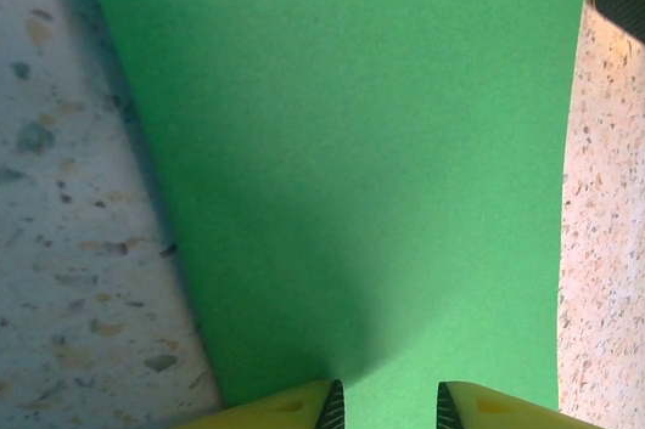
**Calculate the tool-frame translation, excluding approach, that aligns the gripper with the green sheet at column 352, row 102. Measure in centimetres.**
1 centimetre to the left; 6 centimetres up.

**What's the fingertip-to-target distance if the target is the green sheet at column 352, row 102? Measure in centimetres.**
Roughly 6 centimetres.

